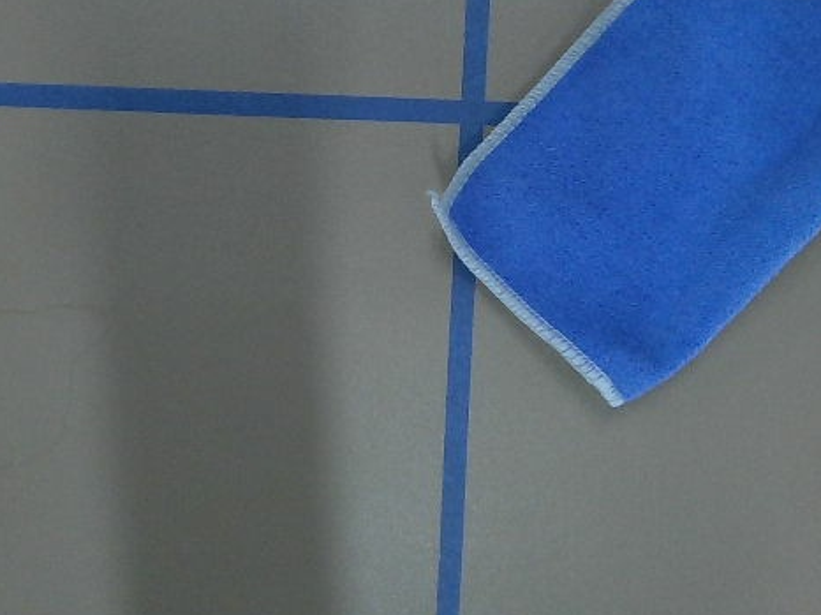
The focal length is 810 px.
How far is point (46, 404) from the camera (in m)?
0.36
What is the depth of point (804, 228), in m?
0.32
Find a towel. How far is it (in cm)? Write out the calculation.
Position in the image: (696, 192)
Endpoints: (609, 6), (818, 233)
Apparent size = √((818 − 609)² + (233 − 6)²) = 309 px
Real size ≈ 12.3 cm
Distance from the camera = focal length × real size ÷ apparent size = 810 × 12.3 ÷ 309 = 32.2 cm
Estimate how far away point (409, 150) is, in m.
0.35
